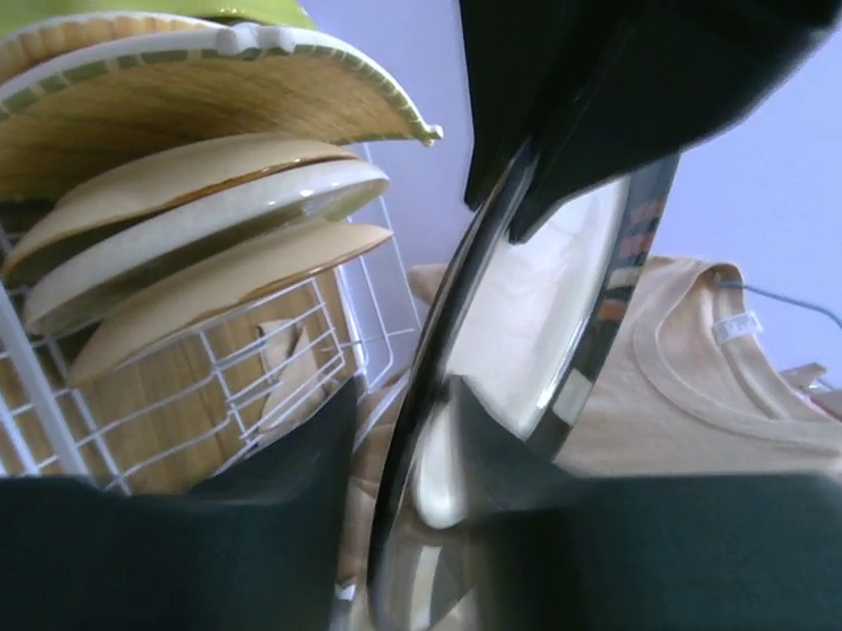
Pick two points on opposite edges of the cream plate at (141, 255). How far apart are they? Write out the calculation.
Real size ≈ 17.4 cm
Edge pixels: (24, 307), (374, 166)
Apparent size = √((374 − 24)² + (307 − 166)²) = 377 px
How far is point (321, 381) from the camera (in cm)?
54.9
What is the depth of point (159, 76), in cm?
20.0
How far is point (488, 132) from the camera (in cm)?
10.7
